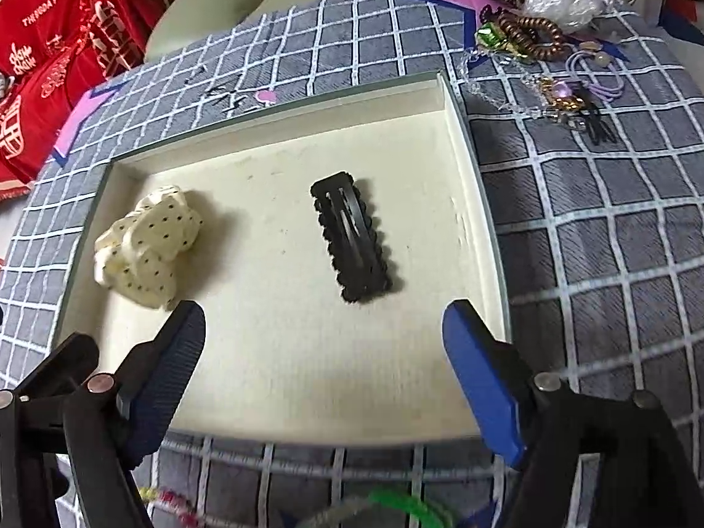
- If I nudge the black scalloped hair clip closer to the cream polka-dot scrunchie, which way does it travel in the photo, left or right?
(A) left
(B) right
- A
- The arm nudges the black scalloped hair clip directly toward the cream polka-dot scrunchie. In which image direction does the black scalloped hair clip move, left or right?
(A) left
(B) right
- A
